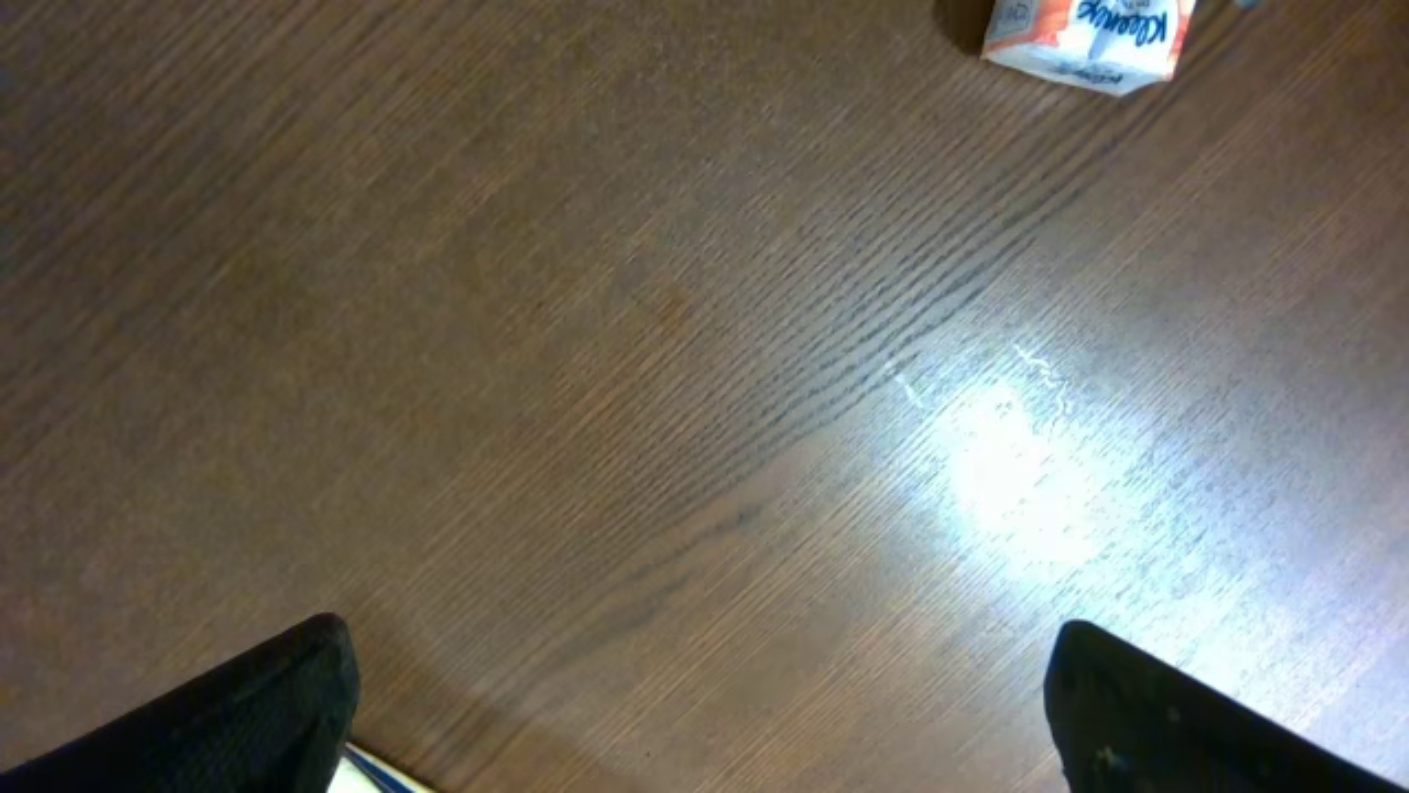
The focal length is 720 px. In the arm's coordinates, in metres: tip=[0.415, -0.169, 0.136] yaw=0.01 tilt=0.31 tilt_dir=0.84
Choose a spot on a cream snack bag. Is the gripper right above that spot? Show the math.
Cream snack bag: pixel (1104, 45)
Going straight down, the gripper lands at: (606, 417)
Offset right in the image: about 0.142 m
Offset up in the image: about 0.112 m
Image right, in the arm's axes = (cos(yaw), sin(yaw)) = (cos(0.01), sin(0.01)) = (1.000, 0.010)
Image up, in the arm's axes = (-sin(yaw), cos(yaw)) = (-0.010, 1.000)
Move = offset right * image right + offset up * image up = 0.142 * (1.000, 0.010) + 0.112 * (-0.010, 1.000) = (0.141, 0.113) m
Target = tip + move = (0.415, -0.169) + (0.141, 0.113) = (0.556, -0.056) m
Distance to move = sqrt(0.141^2 + 0.113^2) = 0.181 m
Lined up (within 0.02 m)? 0.181 >= 0.02, so no
